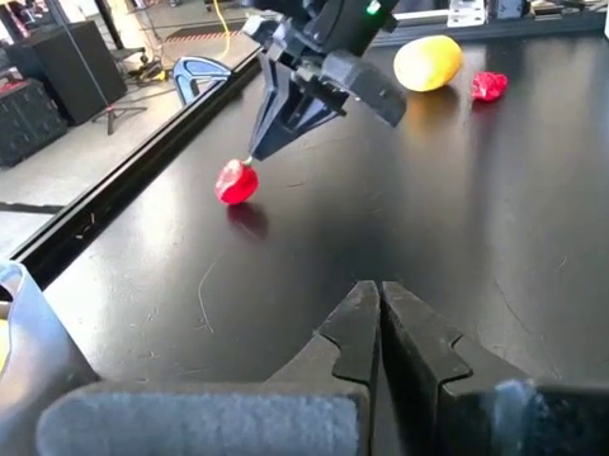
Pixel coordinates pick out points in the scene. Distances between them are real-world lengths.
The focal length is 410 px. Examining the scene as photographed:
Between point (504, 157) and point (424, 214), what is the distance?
9.9cm

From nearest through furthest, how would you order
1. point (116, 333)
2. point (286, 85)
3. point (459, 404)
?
point (459, 404), point (116, 333), point (286, 85)

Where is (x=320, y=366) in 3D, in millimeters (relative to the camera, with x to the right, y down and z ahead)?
(3, 21, 62)

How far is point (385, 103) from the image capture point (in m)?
0.254

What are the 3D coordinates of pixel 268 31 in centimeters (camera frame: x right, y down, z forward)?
(-2.8, -16.0, 33.8)

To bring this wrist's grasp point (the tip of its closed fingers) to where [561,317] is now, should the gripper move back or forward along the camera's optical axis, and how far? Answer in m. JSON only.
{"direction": "forward", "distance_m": 0.098}

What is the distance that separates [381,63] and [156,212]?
0.366 meters

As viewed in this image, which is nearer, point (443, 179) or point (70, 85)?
point (443, 179)

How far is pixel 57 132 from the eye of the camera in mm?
3195

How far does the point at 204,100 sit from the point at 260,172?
0.648 ft

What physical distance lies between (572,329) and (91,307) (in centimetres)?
30.1

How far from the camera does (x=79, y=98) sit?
10.784ft

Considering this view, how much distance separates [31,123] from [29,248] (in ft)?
10.643

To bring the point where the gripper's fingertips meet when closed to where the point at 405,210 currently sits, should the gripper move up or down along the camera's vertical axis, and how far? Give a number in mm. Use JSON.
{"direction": "up", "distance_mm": 33}

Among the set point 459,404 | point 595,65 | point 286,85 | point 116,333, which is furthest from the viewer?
point 595,65

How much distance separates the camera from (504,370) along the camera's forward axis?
0.059 m

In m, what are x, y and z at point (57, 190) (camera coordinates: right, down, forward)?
(-1.404, -0.214, 2.487)

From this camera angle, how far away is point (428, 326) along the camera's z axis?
0.075 metres

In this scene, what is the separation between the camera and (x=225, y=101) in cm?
55.6

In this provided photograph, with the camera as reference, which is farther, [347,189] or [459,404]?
[347,189]

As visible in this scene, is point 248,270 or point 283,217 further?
point 283,217

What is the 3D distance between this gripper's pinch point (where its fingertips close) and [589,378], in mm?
143

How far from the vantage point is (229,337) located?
9.79 inches

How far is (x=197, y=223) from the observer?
0.349 m

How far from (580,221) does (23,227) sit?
2.514 meters

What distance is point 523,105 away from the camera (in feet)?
1.272

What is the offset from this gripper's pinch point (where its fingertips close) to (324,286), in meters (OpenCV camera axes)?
(-0.008, 0.017, 0.154)
